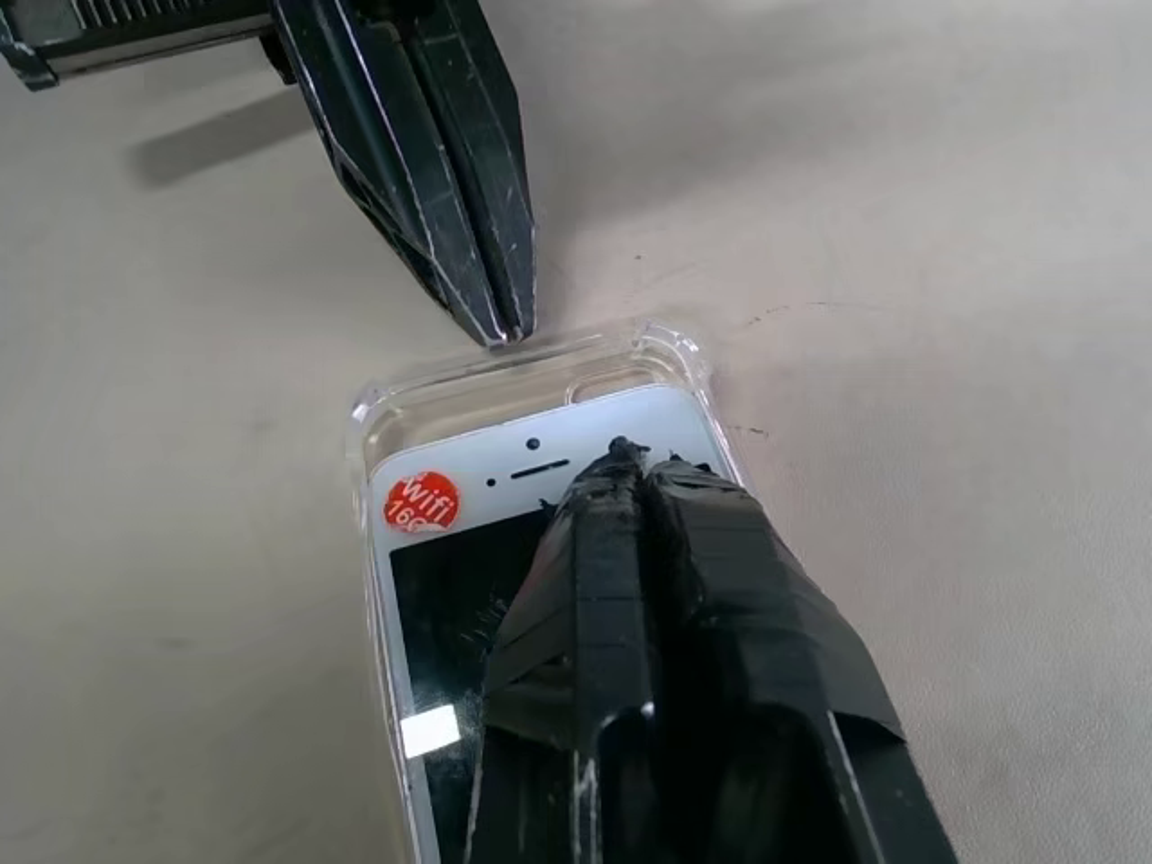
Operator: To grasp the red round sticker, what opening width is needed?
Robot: 10 millimeters.
